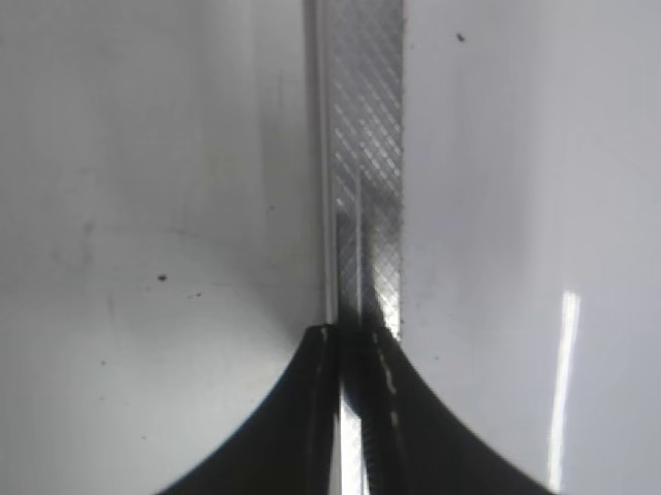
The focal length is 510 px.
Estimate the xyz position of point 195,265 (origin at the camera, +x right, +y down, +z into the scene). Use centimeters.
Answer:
(-3.2, 0.8, 12.0)

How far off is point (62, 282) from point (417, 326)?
0.285 feet

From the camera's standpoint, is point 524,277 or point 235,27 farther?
point 524,277

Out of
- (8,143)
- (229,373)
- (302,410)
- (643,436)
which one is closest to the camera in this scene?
(302,410)

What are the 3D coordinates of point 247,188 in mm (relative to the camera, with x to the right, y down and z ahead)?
(-19, -10, 118)

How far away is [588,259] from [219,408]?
10.6 centimetres

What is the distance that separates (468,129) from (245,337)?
0.246 feet

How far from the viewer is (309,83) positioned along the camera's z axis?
11.4 centimetres

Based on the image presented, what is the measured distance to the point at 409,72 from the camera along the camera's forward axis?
11.7 cm

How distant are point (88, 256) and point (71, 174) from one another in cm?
1.8

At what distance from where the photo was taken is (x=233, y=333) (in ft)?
0.41

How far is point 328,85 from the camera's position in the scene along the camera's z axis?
11.0cm

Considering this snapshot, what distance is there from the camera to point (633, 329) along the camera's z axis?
14.8 cm

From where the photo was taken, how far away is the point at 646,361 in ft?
0.50

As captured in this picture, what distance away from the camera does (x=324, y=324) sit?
0.13 meters

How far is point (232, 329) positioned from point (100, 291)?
3.2 cm

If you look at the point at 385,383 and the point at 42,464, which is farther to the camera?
the point at 42,464

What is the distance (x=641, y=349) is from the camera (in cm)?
15.1

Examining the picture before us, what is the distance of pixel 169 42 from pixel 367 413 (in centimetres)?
8.6

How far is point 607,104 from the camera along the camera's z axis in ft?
0.42

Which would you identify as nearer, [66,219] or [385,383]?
[385,383]

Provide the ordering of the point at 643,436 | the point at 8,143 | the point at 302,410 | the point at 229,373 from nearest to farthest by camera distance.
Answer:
the point at 302,410 → the point at 8,143 → the point at 229,373 → the point at 643,436

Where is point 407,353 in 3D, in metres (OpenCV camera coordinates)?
(0.021, 0.033, 0.136)
